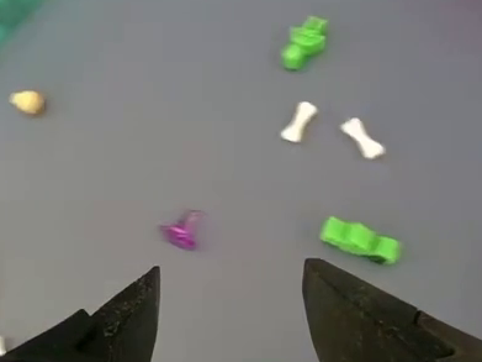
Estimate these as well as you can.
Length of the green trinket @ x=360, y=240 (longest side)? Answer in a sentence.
Along its longest axis, the green trinket @ x=360, y=240 measures 3.6 centimetres.

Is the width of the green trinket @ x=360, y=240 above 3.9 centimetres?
no

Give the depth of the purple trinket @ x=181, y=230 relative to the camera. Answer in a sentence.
The purple trinket @ x=181, y=230 lies at roughly 22.3 centimetres from the camera.

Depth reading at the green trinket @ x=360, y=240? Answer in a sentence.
The distance between the lens and the green trinket @ x=360, y=240 is 18.4 centimetres.

